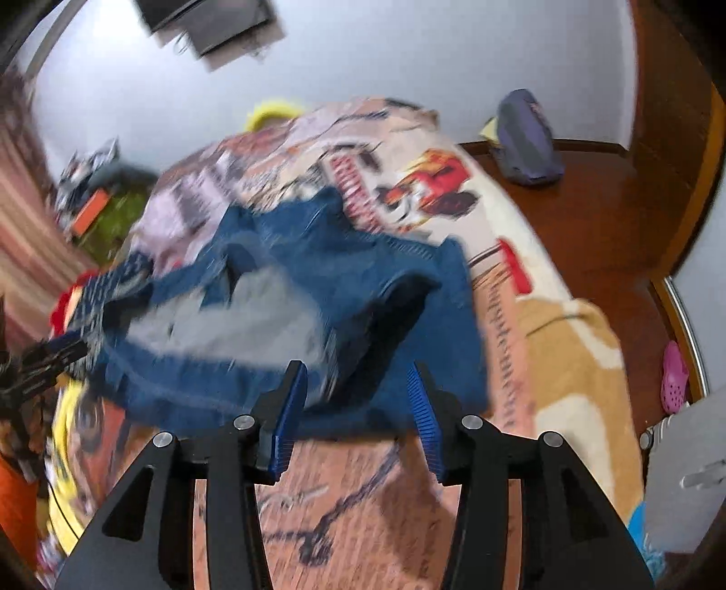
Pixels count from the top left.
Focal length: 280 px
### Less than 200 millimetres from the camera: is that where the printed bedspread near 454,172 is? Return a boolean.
false

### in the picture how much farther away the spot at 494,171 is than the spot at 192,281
about 816 millimetres

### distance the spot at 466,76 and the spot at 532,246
about 1190 millimetres

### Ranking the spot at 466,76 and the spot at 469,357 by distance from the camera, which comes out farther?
the spot at 466,76

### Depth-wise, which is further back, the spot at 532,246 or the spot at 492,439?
the spot at 532,246

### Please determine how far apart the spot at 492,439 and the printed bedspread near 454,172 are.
about 439 millimetres

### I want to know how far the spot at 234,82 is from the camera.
about 956 millimetres

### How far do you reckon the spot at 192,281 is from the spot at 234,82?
about 1276 millimetres

